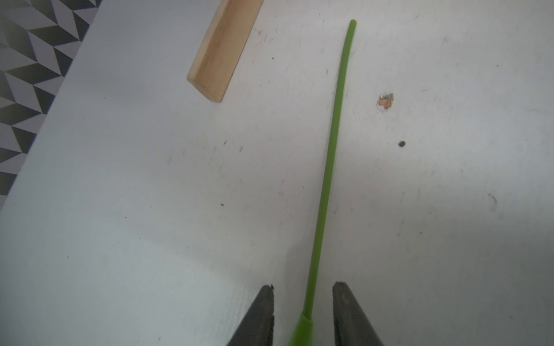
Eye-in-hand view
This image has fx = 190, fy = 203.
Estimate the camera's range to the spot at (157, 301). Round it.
It's 0.14 m away.

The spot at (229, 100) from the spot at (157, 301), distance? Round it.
Roughly 0.15 m.

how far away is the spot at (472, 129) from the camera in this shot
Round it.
Close to 0.11 m.

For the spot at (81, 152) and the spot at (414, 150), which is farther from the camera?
The spot at (81, 152), by depth.

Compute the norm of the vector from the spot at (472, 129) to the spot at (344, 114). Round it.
Looks like 0.07 m.

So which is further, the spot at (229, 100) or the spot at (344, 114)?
Farther: the spot at (229, 100)

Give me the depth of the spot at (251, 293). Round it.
The camera is 0.12 m from the spot at (251, 293).

